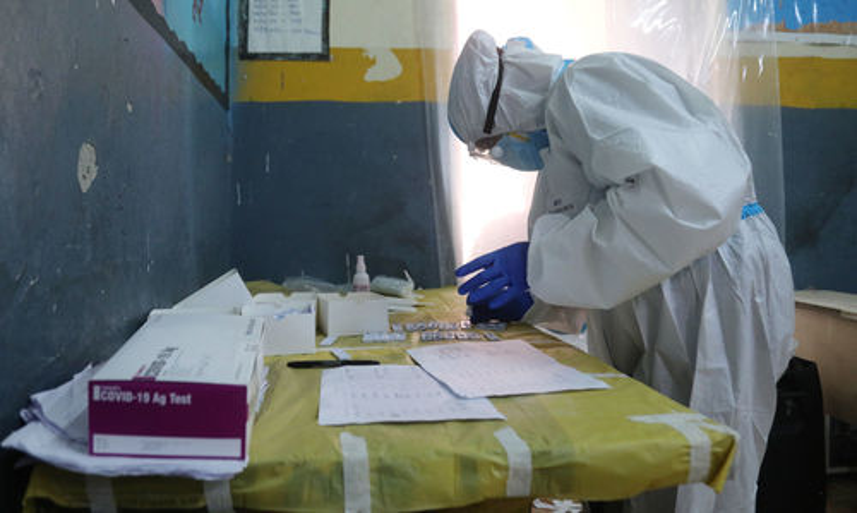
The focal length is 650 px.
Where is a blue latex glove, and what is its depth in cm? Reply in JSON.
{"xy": [496, 277], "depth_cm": 133.2}
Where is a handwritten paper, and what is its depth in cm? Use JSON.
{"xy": [499, 369], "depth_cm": 96.5}
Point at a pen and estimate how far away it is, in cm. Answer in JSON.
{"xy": [328, 364], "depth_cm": 98.5}
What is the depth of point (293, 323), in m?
1.082
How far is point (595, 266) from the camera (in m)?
1.104
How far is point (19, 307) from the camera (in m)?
0.729
